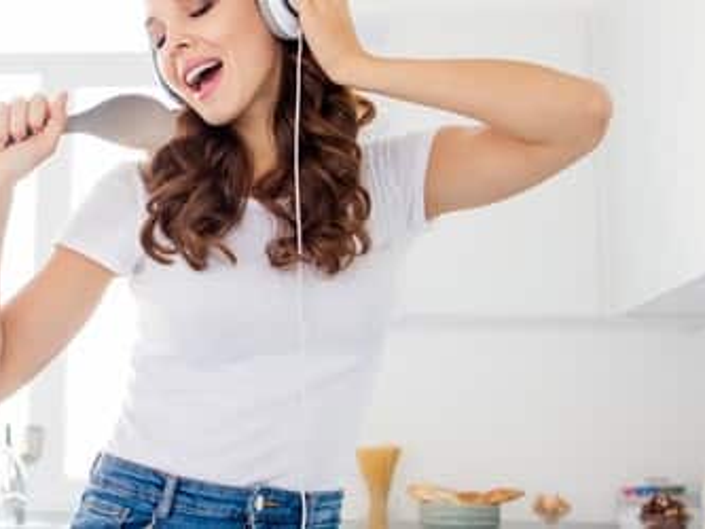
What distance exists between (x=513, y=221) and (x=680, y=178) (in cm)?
75

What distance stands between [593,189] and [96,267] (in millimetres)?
2235

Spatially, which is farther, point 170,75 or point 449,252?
point 449,252

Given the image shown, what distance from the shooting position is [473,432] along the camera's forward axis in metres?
3.22

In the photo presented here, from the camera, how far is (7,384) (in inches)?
46.2

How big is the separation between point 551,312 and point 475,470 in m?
0.41

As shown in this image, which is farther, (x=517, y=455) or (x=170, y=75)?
(x=517, y=455)

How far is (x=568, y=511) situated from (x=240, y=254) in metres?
2.10

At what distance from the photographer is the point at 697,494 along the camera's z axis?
3.20m

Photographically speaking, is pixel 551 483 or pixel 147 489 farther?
pixel 551 483

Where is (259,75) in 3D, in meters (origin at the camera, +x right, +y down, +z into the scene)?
(-0.08, -0.17, 1.19)

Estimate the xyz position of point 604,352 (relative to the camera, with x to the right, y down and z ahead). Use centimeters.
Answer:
(59, 21, 327)

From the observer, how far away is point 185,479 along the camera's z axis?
3.60ft

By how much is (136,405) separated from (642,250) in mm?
1891

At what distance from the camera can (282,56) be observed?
3.99 feet

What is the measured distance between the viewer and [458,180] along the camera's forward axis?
120 cm

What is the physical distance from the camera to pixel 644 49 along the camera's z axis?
281cm

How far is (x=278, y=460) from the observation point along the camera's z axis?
3.59 ft

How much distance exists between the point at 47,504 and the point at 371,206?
2.26 m

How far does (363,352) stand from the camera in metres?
1.15

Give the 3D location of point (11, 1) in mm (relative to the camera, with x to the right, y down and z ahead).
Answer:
(-918, -714, 3522)
